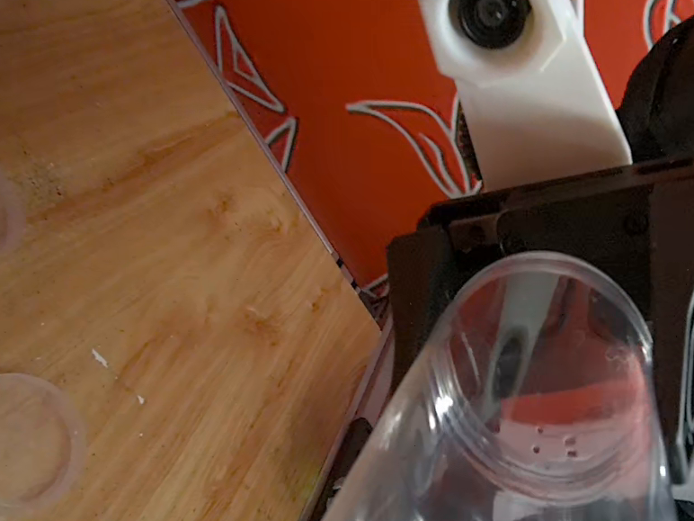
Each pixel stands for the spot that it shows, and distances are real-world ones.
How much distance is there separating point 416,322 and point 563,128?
0.076 metres

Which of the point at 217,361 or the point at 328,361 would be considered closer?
the point at 217,361

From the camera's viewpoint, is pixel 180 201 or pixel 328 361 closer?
pixel 180 201

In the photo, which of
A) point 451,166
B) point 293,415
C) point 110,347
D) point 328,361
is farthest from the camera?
point 451,166

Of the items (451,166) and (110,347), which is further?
(451,166)

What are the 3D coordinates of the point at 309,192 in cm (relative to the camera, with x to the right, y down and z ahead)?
(-3.4, -7.4, 77.8)

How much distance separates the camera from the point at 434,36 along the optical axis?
0.575ft

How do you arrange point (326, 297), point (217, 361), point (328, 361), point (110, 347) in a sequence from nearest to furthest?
1. point (110, 347)
2. point (217, 361)
3. point (328, 361)
4. point (326, 297)

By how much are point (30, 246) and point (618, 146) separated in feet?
1.150

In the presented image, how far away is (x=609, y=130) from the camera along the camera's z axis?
0.188 metres

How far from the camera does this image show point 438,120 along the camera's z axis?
2.266 ft

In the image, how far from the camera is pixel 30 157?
44.7cm

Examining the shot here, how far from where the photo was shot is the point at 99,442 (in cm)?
39.8

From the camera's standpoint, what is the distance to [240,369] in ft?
1.685

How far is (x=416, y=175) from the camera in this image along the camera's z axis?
726 millimetres

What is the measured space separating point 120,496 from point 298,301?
251 millimetres

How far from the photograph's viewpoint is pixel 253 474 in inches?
18.72

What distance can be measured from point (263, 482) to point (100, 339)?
14.9 centimetres

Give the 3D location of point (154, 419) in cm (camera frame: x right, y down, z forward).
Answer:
(-11.6, 9.8, 43.3)

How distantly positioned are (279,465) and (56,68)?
0.989ft

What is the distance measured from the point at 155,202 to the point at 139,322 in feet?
0.323

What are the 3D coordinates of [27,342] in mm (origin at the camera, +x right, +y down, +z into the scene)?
(-165, 45, 393)

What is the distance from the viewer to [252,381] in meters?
0.517
